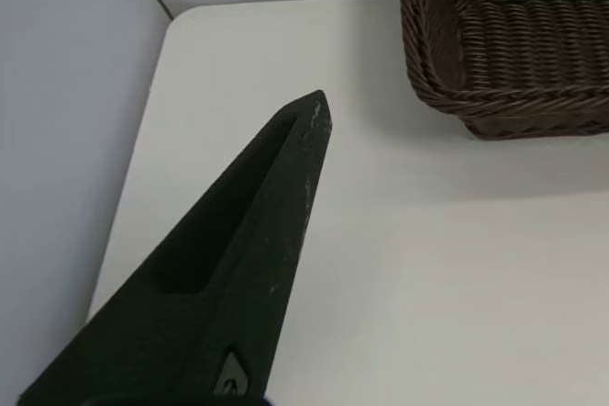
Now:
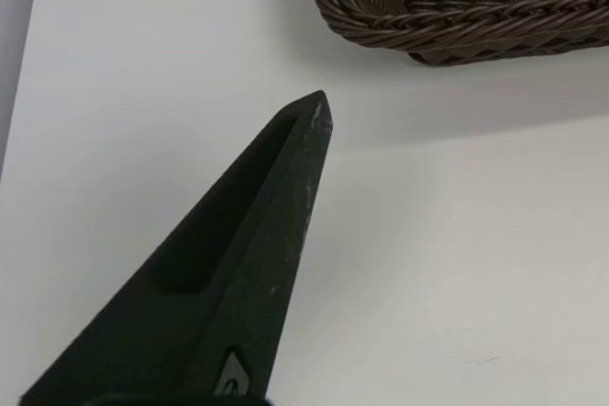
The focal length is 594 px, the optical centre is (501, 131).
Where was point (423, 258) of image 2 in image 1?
[471, 297]
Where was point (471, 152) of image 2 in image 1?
[515, 212]
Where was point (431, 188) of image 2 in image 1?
[480, 239]
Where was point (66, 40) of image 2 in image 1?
[180, 101]
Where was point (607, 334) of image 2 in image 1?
out of view
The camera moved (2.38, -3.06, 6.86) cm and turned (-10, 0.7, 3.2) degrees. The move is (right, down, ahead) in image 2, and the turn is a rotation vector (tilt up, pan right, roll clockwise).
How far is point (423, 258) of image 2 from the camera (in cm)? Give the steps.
In image 1: (471, 297)
Lens distortion: small
With the camera's turn undone = (471, 297) rotated by (10, -0.7, -3.2) degrees = (471, 191)
Shift in y = 191 - 258 = -67 px
Pixels from centre = 191 - 131 = 60 px
Depth = (focal length * move down - pixels from centre * move ahead) / shift = (594 * (-3.06) - 60 * 6.86) / (-67) = (-1817.64 - 411.6) / (-67) = -2229.24 / (-67) = 33.3 cm
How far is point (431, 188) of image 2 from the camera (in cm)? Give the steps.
In image 1: (480, 239)
Lens distortion: small
With the camera's turn undone = (480, 239) rotated by (10, -0.7, -3.2) degrees = (476, 135)
Shift in y = 135 - 188 = -53 px
Pixels from centre = 135 - 131 = 4 px
Depth = (focal length * move down - pixels from centre * move ahead) / shift = (594 * (-3.06) - 4 * 6.86) / (-53) = (-1817.64 - 27.44) / (-53) = -1845.08 / (-53) = 34.8 cm
